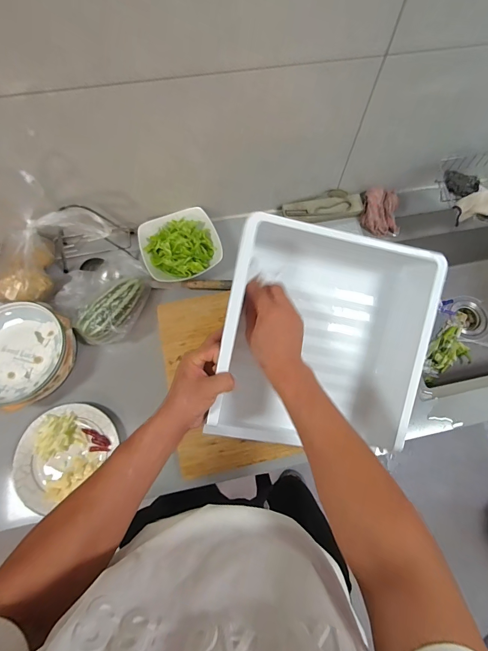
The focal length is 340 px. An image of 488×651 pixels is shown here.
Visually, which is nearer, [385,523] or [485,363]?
[385,523]

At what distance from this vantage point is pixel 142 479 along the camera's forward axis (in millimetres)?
432

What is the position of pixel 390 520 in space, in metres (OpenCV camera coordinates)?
(0.149, 0.196, 0.341)

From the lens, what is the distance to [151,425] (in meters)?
0.440

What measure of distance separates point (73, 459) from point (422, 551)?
624 mm

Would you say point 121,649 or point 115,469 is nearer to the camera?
point 121,649

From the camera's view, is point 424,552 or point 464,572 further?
point 464,572

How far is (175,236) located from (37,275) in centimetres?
29.8

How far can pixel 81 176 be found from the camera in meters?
0.681

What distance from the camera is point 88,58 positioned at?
0.489m

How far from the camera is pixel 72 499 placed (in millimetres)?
411

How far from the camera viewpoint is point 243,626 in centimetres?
30.3

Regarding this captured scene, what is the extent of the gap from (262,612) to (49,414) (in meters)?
0.561

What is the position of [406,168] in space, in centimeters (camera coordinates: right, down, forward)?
(38.6, -37.6, 76.6)

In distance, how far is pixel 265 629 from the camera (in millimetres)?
298

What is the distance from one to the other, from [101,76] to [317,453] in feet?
2.069

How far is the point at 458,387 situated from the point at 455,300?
1.304 feet

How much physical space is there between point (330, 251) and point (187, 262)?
1.132 ft

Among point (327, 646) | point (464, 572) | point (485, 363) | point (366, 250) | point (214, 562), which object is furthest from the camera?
point (464, 572)

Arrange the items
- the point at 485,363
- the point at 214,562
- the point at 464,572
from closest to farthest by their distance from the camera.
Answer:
1. the point at 214,562
2. the point at 485,363
3. the point at 464,572

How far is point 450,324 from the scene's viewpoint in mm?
982

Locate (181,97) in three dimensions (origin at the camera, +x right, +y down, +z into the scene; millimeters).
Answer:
(-109, -404, 584)

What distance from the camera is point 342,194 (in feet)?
2.655
